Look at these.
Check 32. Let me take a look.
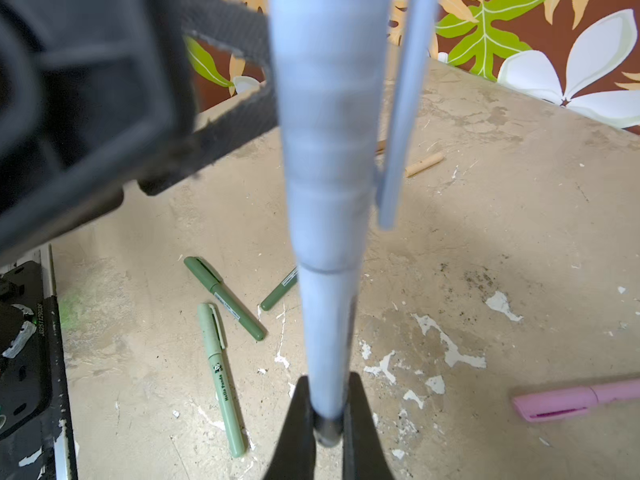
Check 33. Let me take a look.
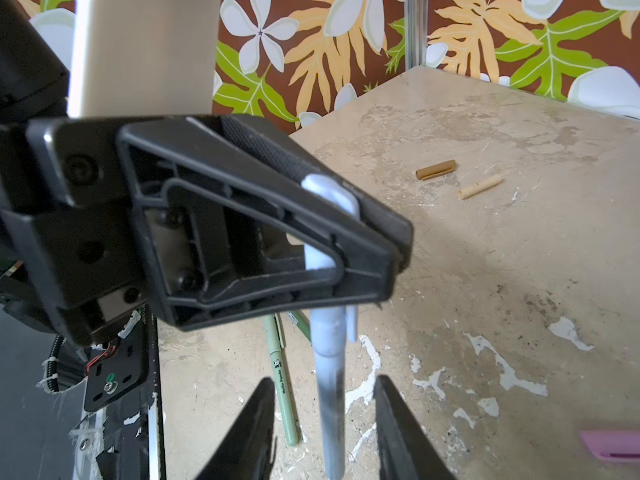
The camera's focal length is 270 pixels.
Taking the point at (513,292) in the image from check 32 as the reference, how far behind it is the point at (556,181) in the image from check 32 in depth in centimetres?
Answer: 6.7 cm.
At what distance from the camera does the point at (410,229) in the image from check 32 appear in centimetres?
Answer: 31.7 cm.
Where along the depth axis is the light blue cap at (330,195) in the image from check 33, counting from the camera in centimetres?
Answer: 7.6 cm.
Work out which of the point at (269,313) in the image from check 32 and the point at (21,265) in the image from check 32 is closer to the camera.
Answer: The point at (269,313) in the image from check 32.
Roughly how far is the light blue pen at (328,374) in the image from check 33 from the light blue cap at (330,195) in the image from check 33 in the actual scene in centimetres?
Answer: 6.1 cm.
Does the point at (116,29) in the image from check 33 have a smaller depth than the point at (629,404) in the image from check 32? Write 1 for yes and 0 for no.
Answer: 1
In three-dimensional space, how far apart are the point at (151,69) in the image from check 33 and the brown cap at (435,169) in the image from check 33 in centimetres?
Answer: 39.0 cm.
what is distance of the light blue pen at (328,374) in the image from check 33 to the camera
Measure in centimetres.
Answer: 9.7 cm.
